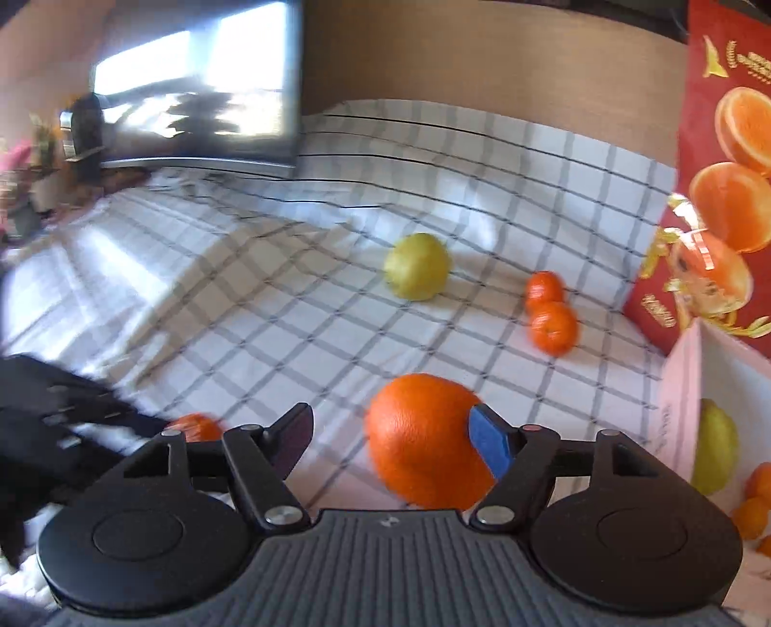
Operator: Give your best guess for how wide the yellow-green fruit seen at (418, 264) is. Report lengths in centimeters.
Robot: 6 centimeters
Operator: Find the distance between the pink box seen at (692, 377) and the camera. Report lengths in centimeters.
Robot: 18 centimeters
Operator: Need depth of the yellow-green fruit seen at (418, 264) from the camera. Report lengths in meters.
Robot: 0.30 meters
